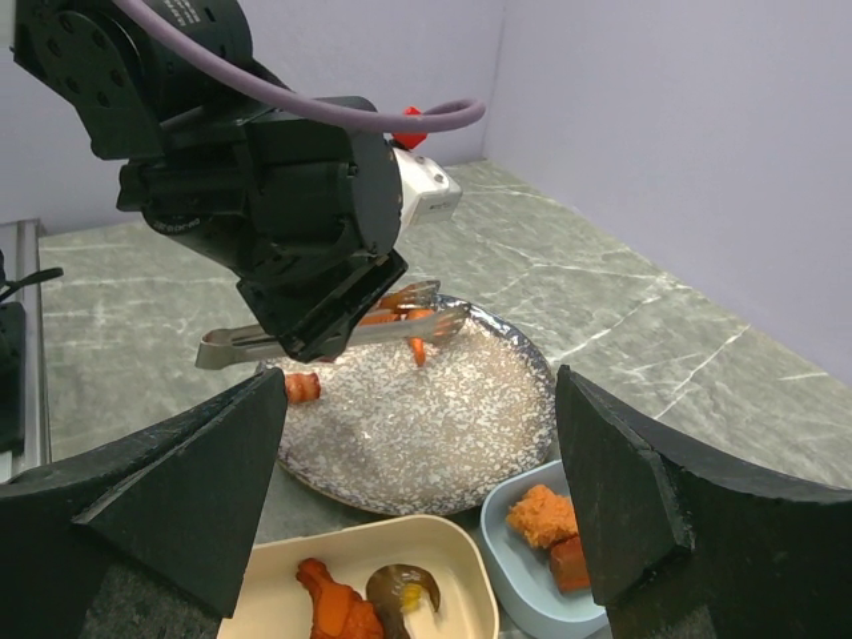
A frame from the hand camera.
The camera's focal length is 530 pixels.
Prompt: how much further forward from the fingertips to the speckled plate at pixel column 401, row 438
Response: Roughly 0.121 meters ahead of the tips.

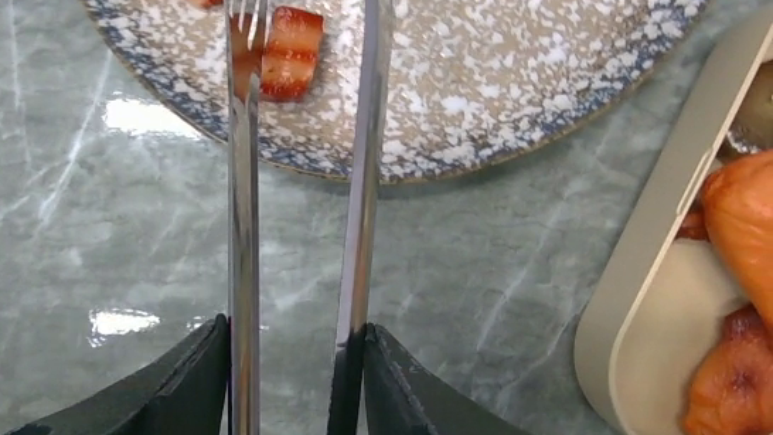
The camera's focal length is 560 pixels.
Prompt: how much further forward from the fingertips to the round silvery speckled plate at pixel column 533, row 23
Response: Roughly 0.137 meters ahead of the tips.

